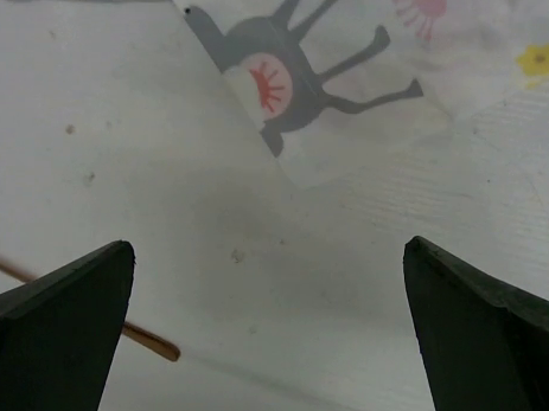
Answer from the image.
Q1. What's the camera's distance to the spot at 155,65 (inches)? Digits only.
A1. 8.3

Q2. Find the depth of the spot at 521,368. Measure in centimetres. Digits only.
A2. 7.5

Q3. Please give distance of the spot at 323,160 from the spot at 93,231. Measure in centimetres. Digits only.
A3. 13.9

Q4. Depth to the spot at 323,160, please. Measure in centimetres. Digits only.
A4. 20.7

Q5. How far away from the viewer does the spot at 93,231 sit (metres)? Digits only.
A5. 0.263

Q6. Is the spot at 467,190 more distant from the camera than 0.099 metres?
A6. yes

